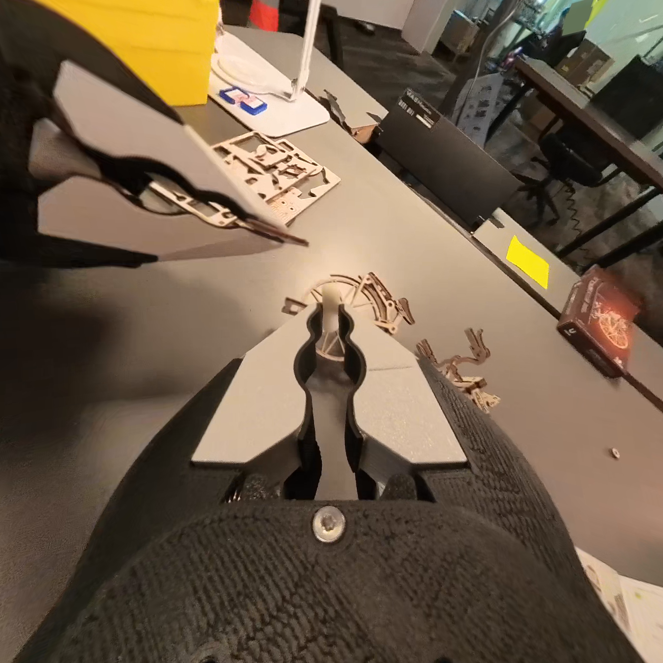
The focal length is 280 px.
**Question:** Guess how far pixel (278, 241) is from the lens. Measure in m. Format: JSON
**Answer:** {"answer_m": 0.16}

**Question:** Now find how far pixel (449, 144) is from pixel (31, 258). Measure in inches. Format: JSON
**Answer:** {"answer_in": 22}

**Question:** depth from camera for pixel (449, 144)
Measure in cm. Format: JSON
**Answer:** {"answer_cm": 47}

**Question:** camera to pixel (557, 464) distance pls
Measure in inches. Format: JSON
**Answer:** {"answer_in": 10}

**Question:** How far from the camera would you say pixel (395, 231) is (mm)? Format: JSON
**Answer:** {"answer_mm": 351}

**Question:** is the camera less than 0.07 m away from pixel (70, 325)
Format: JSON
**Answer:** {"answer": false}

